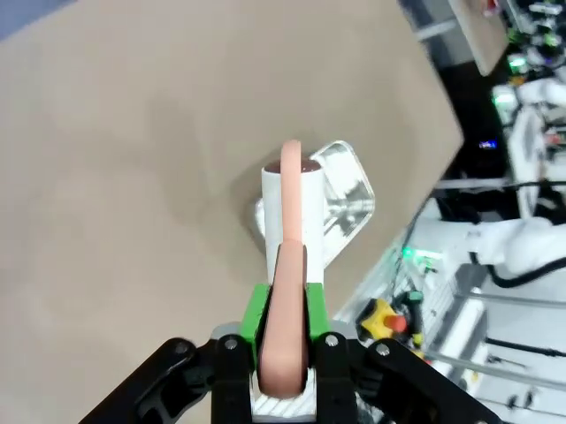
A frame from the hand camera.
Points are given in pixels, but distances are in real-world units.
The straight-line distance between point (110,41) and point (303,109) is 29.4 centimetres.
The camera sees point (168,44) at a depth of 35.3 centimetres.
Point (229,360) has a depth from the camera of 9.6 centimetres.
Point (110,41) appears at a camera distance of 31.0 centimetres.
